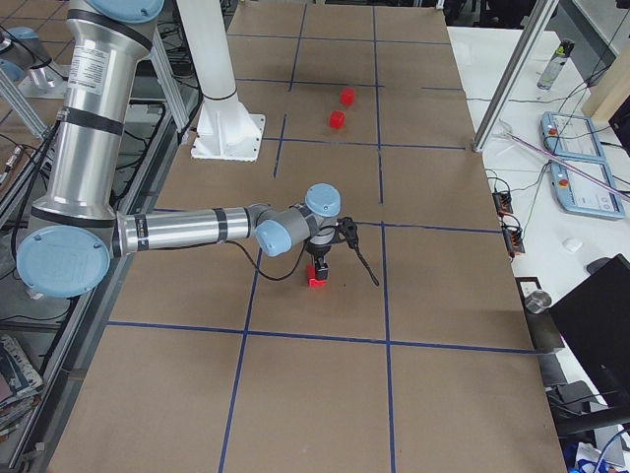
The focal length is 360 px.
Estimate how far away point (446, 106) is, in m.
1.616
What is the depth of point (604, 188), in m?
1.431
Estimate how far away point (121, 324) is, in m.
1.035
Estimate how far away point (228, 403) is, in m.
0.917
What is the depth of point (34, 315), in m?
1.808
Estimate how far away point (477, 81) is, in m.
1.895
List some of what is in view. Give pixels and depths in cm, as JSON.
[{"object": "orange black connector box one", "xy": [502, 199], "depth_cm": 138.7}, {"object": "clear water bottle", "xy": [554, 67], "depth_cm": 178.4}, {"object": "grabber stick tool", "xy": [613, 187], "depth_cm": 141.9}, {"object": "orange black connector box two", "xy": [512, 234], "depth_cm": 129.7}, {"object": "steel cup", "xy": [537, 302], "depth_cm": 108.5}, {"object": "aluminium frame post", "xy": [540, 16], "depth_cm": 102.0}]
